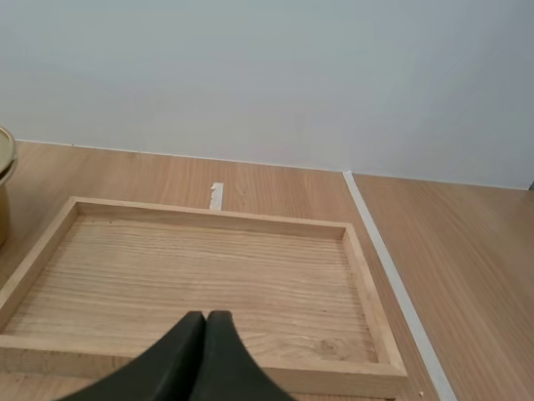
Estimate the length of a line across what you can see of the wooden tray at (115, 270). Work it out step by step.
True size ≈ 26.0 cm
Edge pixels: (7, 282), (382, 309)
Size in pixels = sqrt((382 - 7)^2 + (309 - 282)^2) = 376 px
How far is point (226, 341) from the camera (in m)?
0.095
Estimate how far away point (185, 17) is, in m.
0.390
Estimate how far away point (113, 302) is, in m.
0.269
